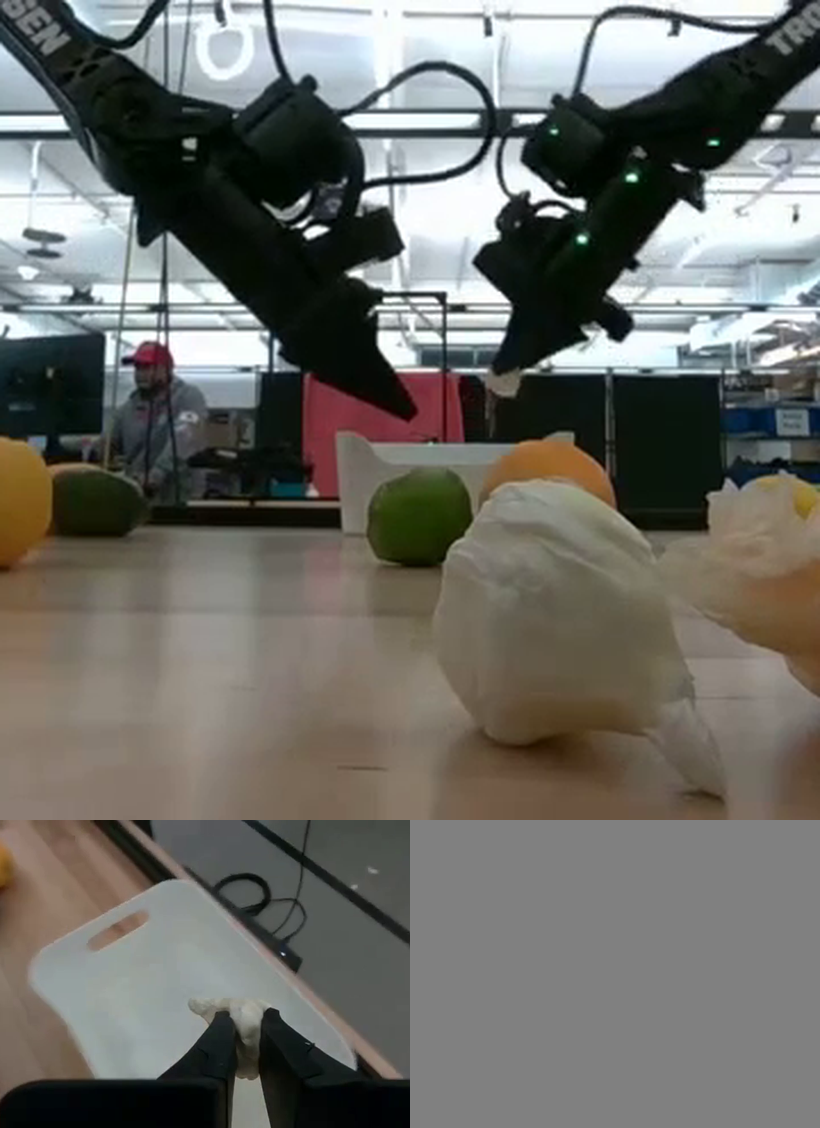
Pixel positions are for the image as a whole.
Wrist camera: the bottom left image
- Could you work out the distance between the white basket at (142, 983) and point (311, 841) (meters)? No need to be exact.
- 1.52 meters
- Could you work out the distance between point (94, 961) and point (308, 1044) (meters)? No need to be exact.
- 0.20 meters
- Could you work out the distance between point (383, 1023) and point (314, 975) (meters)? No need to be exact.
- 0.31 meters
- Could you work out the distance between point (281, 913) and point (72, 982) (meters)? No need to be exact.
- 1.17 meters
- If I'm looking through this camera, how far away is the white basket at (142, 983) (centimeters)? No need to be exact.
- 27 centimeters
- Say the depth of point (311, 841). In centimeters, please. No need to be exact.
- 145 centimeters
